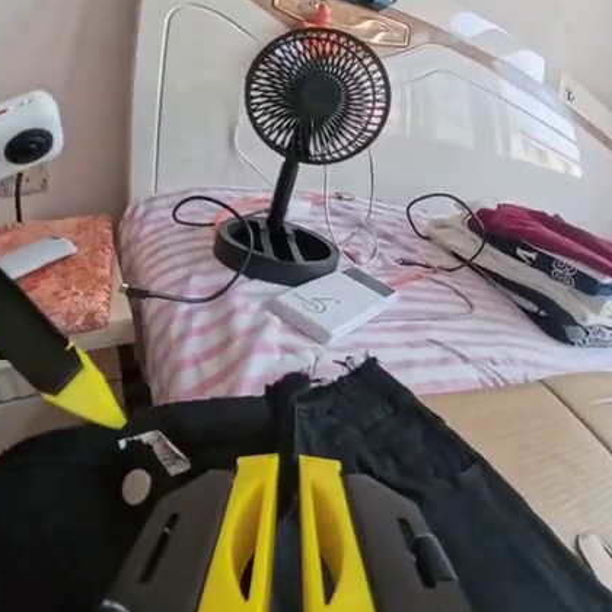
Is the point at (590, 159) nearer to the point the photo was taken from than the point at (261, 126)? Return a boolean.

False

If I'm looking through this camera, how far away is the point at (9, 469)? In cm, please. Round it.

Measured from the camera, the point at (9, 469) is 27 centimeters away.

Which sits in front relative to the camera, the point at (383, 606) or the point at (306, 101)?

In this photo, of the point at (383, 606) and the point at (306, 101), the one closer to the camera is the point at (383, 606).

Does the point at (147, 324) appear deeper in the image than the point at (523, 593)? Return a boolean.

True

